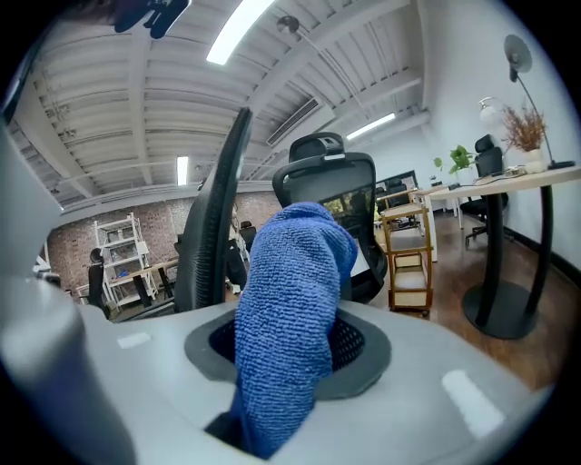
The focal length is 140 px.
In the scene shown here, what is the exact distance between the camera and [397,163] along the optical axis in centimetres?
308.0

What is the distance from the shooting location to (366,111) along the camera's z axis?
235.7 cm

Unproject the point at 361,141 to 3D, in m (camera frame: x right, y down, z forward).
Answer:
(2.095, -2.476, 3.189)

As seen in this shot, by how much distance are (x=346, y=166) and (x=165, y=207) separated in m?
4.363

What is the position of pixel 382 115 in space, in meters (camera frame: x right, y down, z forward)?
(2.483, -2.956, 2.518)

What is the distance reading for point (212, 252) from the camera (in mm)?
96

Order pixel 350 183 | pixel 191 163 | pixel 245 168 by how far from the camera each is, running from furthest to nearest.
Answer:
pixel 245 168 > pixel 191 163 > pixel 350 183

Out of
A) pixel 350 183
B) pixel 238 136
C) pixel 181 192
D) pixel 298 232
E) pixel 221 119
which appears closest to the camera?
pixel 298 232

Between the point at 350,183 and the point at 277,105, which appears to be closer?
the point at 350,183

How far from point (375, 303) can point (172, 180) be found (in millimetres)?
5022

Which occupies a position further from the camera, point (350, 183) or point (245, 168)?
point (245, 168)

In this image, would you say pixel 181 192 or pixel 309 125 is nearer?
pixel 309 125

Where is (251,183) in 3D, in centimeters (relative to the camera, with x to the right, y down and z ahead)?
(-123.3, -161.2, 456.7)

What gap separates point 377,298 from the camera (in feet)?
3.058

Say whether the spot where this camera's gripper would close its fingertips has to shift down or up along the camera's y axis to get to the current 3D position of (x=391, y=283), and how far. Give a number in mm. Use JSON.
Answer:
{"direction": "down", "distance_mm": 293}

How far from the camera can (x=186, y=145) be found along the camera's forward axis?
2239 mm

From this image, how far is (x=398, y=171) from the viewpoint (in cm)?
313.0

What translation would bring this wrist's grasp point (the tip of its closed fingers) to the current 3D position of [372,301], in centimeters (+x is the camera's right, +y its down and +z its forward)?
(69.4, 52.6, 81.7)

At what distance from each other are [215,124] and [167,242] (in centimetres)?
307.7

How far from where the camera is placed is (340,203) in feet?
1.910

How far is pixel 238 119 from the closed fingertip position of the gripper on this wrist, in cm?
19.1

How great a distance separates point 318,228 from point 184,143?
3.447m

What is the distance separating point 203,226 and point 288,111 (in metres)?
3.207

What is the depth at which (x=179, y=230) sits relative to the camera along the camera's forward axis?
3206mm

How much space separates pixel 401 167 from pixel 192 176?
19.920ft

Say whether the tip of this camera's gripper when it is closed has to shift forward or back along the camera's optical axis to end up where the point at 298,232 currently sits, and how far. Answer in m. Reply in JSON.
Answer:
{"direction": "back", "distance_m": 0.038}

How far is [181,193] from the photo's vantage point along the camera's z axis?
10.801 ft
